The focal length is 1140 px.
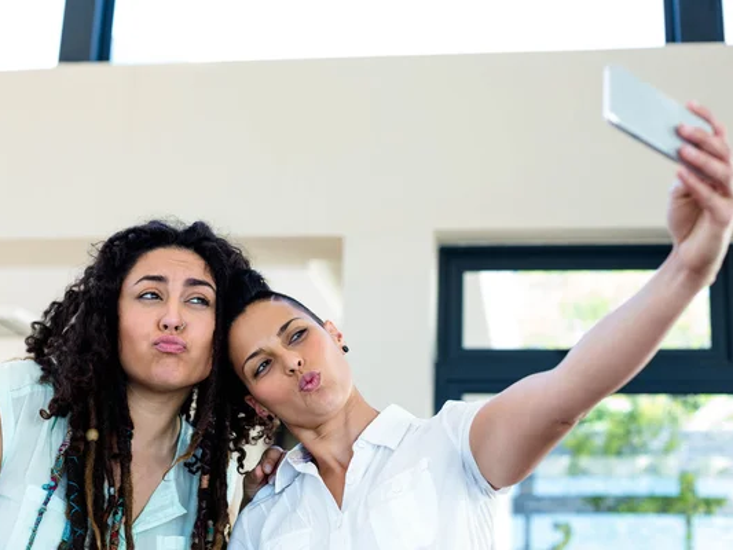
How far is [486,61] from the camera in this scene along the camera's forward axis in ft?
11.6

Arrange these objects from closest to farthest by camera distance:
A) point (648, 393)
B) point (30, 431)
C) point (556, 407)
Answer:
point (556, 407) → point (30, 431) → point (648, 393)

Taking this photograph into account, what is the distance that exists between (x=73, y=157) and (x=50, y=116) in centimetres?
18

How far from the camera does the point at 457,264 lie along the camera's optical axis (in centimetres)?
361

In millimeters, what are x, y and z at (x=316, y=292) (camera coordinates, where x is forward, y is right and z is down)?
(4791, -208, 72)

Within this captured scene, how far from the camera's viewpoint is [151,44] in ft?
12.8

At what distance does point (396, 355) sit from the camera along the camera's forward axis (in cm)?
339

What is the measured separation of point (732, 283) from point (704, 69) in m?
0.65

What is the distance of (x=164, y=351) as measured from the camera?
1.97 metres

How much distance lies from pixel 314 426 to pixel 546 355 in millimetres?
1697

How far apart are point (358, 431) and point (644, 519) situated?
1803 millimetres

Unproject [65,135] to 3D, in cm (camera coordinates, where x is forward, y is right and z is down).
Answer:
(369, -98, -45)

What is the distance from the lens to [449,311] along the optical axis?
140 inches

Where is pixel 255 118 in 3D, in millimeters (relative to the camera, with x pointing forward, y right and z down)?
(3604, -351, -493)

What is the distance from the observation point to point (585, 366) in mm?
1445

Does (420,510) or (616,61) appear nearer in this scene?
(420,510)

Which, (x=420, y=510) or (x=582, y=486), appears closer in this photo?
(x=420, y=510)

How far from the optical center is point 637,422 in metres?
3.48

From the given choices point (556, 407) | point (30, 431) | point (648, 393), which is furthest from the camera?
point (648, 393)

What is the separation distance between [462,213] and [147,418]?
1.58m

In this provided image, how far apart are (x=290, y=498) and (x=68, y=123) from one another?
2180 mm

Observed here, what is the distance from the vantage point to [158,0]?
3959 millimetres
